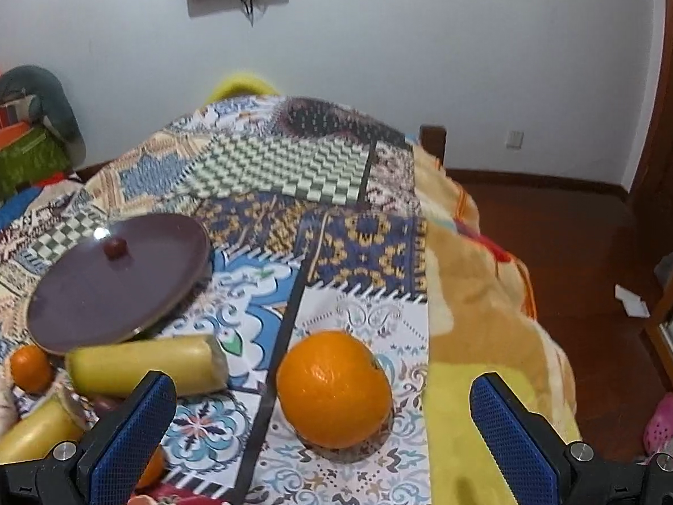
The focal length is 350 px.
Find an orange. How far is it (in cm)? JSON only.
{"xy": [332, 386], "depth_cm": 16.6}
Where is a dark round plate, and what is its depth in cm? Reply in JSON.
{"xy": [90, 299], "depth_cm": 27.7}
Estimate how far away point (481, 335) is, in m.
0.251
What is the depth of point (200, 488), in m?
0.154
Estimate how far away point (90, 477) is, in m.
0.057
